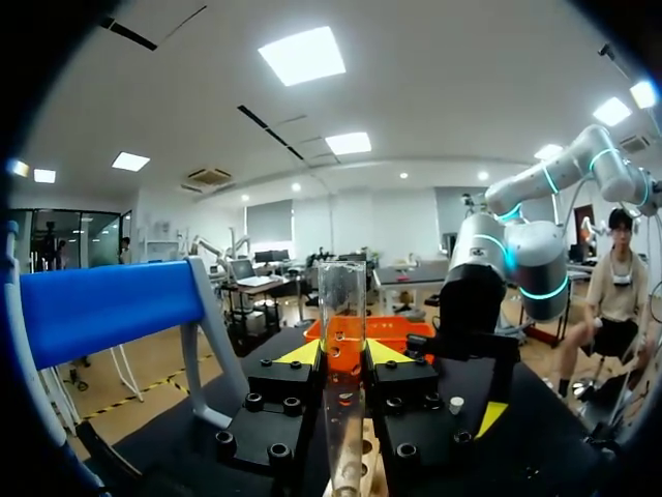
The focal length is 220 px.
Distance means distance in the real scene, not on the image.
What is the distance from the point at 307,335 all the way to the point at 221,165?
12.301 ft

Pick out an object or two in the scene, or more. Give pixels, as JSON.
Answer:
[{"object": "tube", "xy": [342, 299]}]

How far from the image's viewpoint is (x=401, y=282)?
1735 mm

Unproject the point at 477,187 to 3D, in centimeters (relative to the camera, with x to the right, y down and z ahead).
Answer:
(346.6, -183.1, 466.1)

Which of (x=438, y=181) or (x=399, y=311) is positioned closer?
(x=399, y=311)

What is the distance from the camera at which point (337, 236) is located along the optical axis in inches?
209.39

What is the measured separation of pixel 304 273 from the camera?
101.68 inches

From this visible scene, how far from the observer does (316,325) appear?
0.528 metres

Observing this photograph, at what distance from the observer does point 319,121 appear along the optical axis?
2.314 m

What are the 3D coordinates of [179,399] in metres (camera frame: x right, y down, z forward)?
(-1.222, 1.050, 1.054)

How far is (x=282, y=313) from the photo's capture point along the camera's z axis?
2913mm

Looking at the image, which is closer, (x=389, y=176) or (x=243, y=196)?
(x=389, y=176)

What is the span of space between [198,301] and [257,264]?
19.447 ft

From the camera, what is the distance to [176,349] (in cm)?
186.6

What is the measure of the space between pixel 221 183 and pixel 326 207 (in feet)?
8.459

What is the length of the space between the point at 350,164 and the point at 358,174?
21.80 inches

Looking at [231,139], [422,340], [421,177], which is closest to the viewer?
[422,340]

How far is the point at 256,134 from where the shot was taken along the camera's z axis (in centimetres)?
238.7
